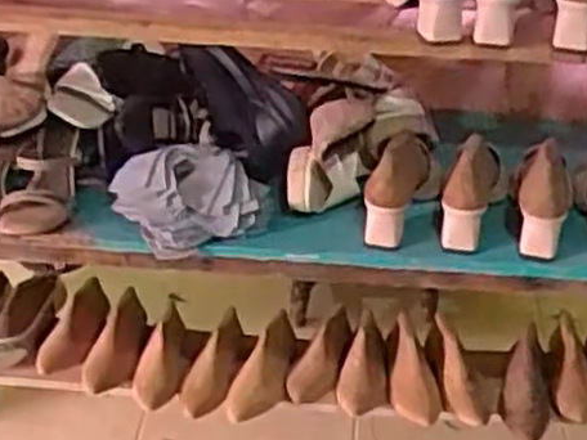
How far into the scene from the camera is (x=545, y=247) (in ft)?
4.15

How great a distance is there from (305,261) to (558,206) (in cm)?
33.4

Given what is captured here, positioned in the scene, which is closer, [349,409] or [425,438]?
[349,409]

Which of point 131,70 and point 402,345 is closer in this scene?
point 131,70

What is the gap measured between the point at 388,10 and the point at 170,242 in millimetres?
466

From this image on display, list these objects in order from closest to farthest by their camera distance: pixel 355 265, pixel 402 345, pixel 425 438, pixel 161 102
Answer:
pixel 355 265
pixel 161 102
pixel 402 345
pixel 425 438

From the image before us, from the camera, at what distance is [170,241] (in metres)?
1.27

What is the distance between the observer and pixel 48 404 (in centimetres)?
188.4

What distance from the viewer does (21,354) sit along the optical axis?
1651 mm

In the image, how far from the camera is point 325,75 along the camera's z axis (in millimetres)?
1386

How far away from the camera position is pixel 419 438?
183.3cm

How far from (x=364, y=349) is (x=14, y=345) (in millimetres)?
582

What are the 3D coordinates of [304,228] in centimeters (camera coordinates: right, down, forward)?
(1.5, 1.1, 132.2)

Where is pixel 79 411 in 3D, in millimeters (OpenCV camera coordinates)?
(-403, 360, 1850)

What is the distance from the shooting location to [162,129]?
145.2 cm

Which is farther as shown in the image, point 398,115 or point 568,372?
point 568,372

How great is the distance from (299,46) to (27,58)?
1.376 ft

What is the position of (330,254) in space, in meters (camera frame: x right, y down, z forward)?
(0.048, 0.045, 1.277)

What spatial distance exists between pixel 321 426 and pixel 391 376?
0.28 meters

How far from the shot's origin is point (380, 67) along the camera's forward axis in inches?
56.31

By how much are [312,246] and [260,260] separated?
2.78 inches

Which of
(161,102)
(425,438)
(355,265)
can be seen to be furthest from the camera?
(425,438)

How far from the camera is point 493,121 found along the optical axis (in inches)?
64.42
